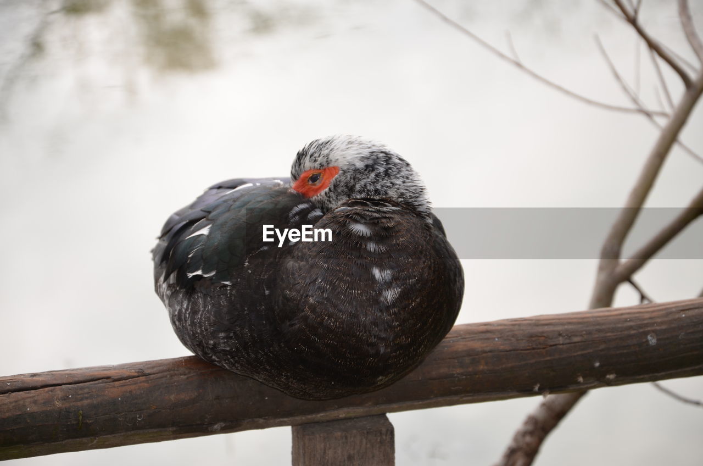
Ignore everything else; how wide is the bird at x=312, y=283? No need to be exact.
Maybe 27 cm.
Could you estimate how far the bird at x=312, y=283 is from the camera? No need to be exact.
About 85 cm.
